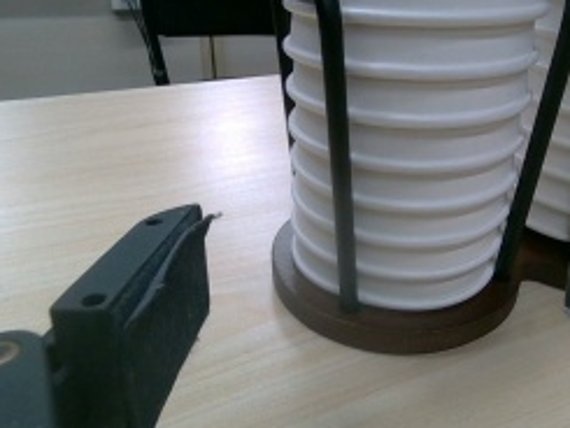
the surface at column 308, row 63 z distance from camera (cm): 15.7
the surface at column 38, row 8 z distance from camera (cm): 139.9
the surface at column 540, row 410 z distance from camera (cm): 15.6
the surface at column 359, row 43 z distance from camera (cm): 14.1
